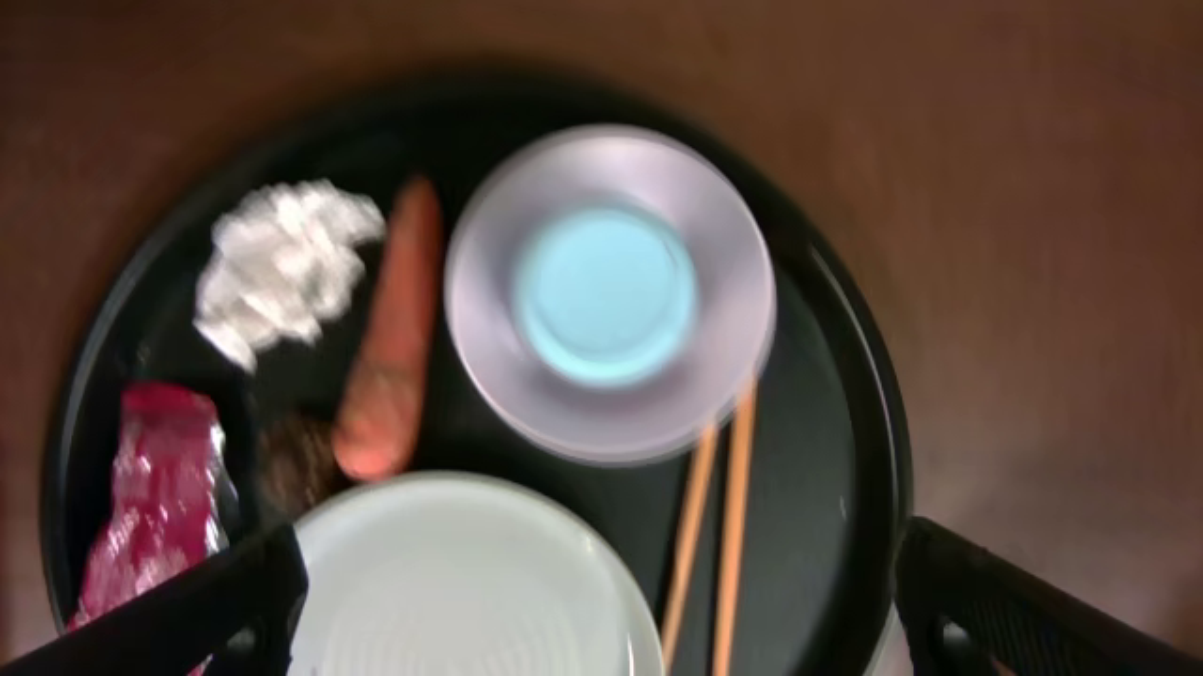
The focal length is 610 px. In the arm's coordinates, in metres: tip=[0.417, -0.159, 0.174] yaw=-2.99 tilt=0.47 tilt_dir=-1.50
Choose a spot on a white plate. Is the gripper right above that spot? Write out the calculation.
White plate: pixel (470, 584)
Going straight down, the gripper lands at: (587, 434)
Error right in the image ≈ -0.049 m
Error up in the image ≈ -0.071 m
Image right, in the arm's axes = (cos(yaw), sin(yaw)) = (cos(-2.99), sin(-2.99)) = (-0.989, -0.151)
Image up, in the arm's axes = (-sin(yaw), cos(yaw)) = (0.151, -0.989)
Move = error right × image right + error up × image up = -0.049 × (-0.989, -0.151) + (-0.071) × (0.151, -0.989) = (0.038, 0.078) m
Goal = tip + move = (0.417, -0.159) + (0.038, 0.078) = (0.455, -0.081) m
Length of the move = √(0.038² + 0.078²) = 0.087 m
Lined up (within 0.02 m)? 0.087 ≥ 0.02, so no
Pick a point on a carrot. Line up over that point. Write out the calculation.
Carrot: pixel (386, 384)
Going straight down, the gripper lands at: (587, 434)
Error right in the image ≈ -0.080 m
Error up in the image ≈ 0.016 m
Image right, in the arm's axes = (cos(yaw), sin(yaw)) = (cos(-2.99), sin(-2.99)) = (-0.989, -0.151)
Image up, in the arm's axes = (-sin(yaw), cos(yaw)) = (0.151, -0.989)
Move = error right × image right + error up × image up = -0.080 × (-0.989, -0.151) + 0.016 × (0.151, -0.989) = (0.082, -0.004) m
Goal = tip + move = (0.417, -0.159) + (0.082, -0.004) = (0.499, -0.163) m
Length of the move = √(0.082² + (-0.004)²) = 0.082 m
Already lined up (within 0.02 m)? 0.082 ≥ 0.02, so no
